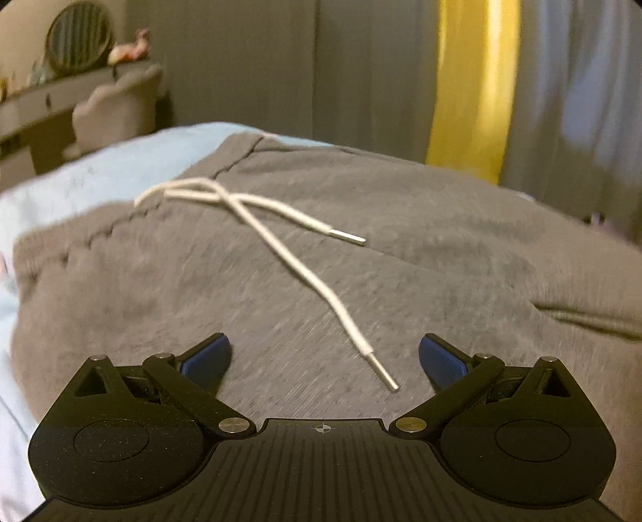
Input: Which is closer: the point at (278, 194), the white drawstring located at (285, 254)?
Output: white drawstring located at (285, 254)
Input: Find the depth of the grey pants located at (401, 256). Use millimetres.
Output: 177
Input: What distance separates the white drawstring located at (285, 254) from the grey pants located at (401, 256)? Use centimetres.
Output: 6.9
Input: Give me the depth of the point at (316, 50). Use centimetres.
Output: 86.8
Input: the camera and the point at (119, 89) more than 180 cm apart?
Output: No
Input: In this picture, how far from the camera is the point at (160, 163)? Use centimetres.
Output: 33.7
